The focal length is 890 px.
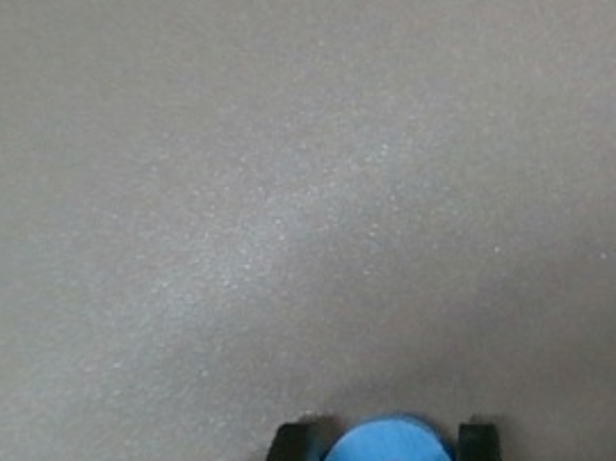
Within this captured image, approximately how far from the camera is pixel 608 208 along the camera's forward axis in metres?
0.164

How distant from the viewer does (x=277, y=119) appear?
17.4 cm

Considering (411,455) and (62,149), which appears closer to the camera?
(411,455)

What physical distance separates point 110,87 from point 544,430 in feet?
0.348

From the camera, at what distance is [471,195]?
0.551ft

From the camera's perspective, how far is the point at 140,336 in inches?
6.86

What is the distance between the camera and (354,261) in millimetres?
170

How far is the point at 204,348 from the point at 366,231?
0.121 feet

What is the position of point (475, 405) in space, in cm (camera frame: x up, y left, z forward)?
(-3.2, -3.1, 16.4)

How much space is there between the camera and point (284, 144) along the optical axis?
0.570ft

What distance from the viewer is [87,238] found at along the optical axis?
0.582ft

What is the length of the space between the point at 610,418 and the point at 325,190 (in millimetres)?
68

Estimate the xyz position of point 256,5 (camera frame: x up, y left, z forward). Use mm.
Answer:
(45, 10, 177)

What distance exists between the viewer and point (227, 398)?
17.1 centimetres

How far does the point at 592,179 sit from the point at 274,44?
68 millimetres

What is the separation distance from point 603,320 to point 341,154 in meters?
0.059

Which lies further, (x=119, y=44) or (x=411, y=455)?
(x=119, y=44)

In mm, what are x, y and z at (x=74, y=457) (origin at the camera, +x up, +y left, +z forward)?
(-41, 42, 174)

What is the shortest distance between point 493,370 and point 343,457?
0.103 feet

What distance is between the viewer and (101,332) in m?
0.175
